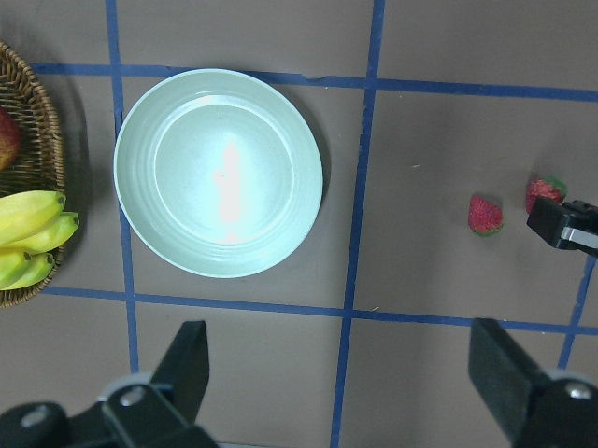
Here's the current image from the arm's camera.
(1) The plate at pixel 219,163: how far in front of the fingers, along the direction the hand points, in centimetres? A rough figure will do. Number only.
Solution: 27
(2) Seen from my wrist camera, is the basket at pixel 38,167 above or below my line, and how far, in centimetres? A rough figure will do.
Solution: up: 4
(3) To point my fingers straight at the plate at pixel 219,163, up or down in my image?
Solution: up
